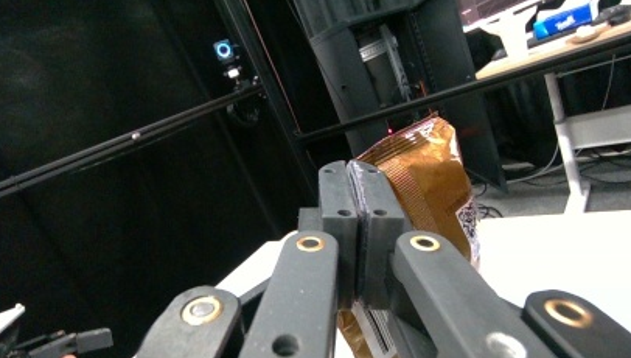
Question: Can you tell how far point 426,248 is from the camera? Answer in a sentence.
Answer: Point 426,248 is at a depth of 7.0 cm.

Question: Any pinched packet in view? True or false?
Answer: True.

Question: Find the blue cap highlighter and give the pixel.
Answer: I'd need a view that shows the blue cap highlighter, and this one doesn't.

